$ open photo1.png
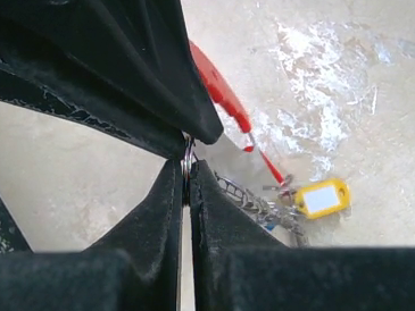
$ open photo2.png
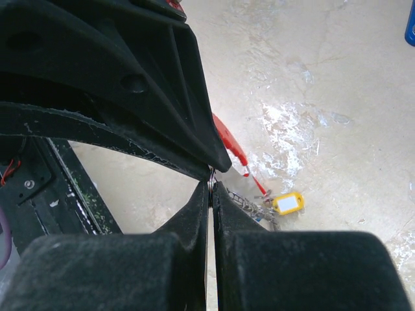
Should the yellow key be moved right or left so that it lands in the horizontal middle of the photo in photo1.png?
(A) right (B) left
B
